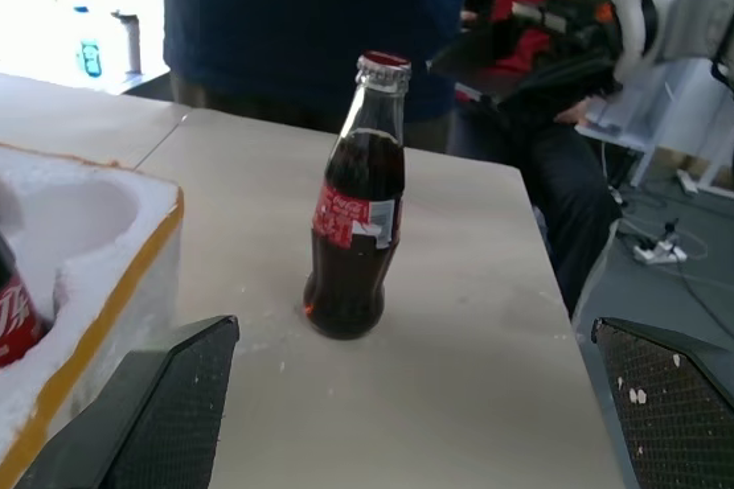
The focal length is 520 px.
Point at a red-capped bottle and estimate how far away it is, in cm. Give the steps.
Position in the image: (359, 209)
Edge pixels: (343, 337), (376, 52)
Apparent span = sqrt((376 - 343)**2 + (337 - 52)**2) = 287 px
True span ~ 17.1 cm
Distance from the camera = focal length * true span / apparent span = 520 * 17.1 / 287 = 31.0 cm
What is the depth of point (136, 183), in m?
0.265
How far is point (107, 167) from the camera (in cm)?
26.7
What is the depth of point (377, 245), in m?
0.310
